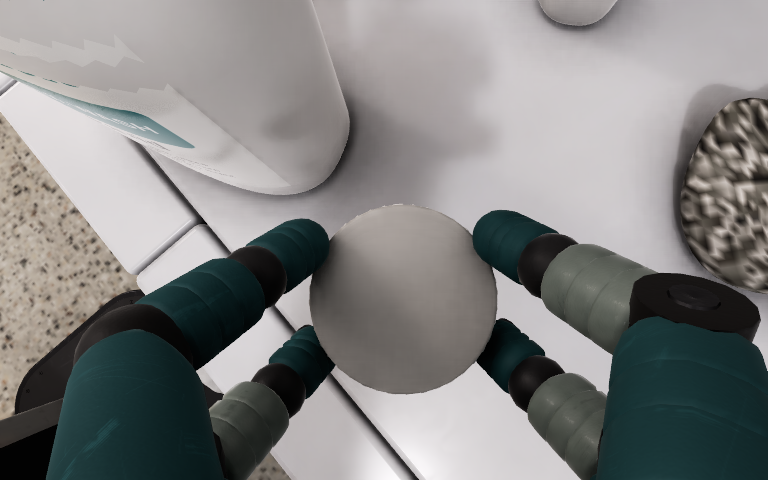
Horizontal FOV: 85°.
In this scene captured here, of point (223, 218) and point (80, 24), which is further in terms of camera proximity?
point (223, 218)

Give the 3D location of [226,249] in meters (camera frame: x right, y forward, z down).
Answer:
(-0.123, 0.325, 0.007)

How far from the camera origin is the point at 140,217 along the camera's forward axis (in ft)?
1.061

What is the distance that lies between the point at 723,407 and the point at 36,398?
3.957ft

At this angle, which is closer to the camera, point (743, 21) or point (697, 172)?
point (697, 172)

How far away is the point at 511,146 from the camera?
0.316m

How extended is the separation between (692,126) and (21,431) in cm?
105.6

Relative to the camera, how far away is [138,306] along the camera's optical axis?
77 millimetres

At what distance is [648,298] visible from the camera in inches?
2.77

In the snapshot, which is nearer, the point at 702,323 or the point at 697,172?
the point at 702,323

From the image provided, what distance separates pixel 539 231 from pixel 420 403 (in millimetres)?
235

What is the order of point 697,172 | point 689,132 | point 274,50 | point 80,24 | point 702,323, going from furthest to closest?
point 689,132, point 697,172, point 274,50, point 80,24, point 702,323

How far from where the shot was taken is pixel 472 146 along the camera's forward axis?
317 mm

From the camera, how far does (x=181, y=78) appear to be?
136mm

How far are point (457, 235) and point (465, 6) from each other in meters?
0.280

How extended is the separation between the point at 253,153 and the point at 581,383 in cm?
17.8

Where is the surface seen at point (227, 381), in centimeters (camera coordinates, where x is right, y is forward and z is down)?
(-11.6, 30.9, 10.5)

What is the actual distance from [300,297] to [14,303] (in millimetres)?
1312

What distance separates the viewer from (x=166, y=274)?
31.9 centimetres

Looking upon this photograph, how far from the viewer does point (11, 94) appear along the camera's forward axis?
337mm

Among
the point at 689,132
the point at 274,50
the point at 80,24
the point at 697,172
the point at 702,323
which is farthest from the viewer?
the point at 689,132

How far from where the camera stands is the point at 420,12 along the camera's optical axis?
0.328 meters

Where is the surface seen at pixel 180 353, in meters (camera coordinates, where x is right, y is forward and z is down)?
(-0.034, 0.069, 0.019)
